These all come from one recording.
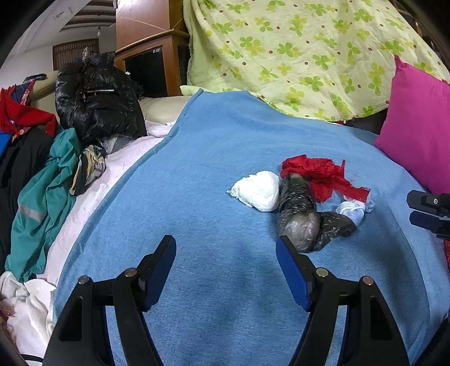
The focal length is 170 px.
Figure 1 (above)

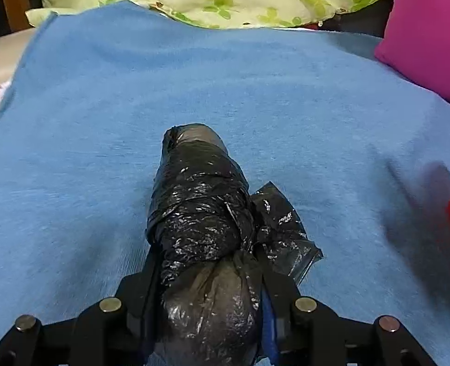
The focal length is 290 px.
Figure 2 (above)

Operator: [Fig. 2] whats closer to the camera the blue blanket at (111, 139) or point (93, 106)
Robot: The blue blanket at (111, 139).
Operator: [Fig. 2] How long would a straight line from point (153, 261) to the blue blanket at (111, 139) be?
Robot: 217 mm.
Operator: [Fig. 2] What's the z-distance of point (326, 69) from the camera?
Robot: 395 mm.
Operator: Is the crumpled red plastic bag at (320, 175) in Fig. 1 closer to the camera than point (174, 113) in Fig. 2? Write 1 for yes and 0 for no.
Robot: 1
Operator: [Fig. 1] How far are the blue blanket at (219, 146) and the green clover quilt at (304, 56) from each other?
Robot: 798 mm.
